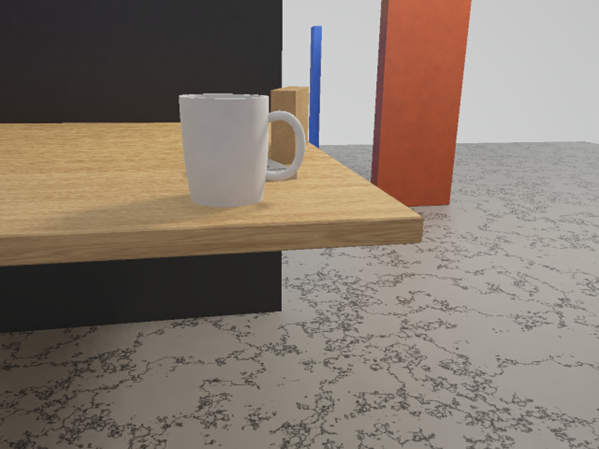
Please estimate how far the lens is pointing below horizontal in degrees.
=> 17
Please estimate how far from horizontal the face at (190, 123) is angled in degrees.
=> 89
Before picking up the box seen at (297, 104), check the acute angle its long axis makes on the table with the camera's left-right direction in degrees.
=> 84
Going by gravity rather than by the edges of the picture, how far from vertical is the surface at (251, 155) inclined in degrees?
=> 3
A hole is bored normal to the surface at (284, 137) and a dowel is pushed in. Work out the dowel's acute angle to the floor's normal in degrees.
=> 90
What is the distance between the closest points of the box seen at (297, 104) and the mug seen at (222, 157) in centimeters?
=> 18.3
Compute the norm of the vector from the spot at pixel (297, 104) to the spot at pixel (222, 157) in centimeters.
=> 30.5
